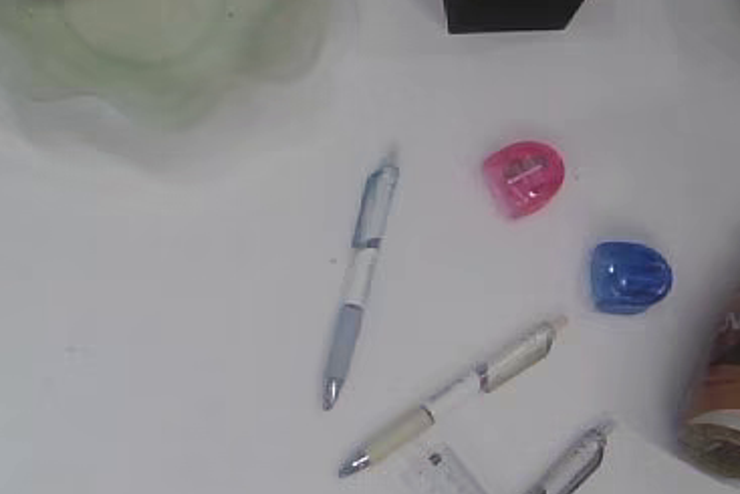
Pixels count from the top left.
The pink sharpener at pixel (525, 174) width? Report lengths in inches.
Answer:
roughly 1.6 inches
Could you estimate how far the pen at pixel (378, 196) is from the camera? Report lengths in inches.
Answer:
roughly 20.6 inches
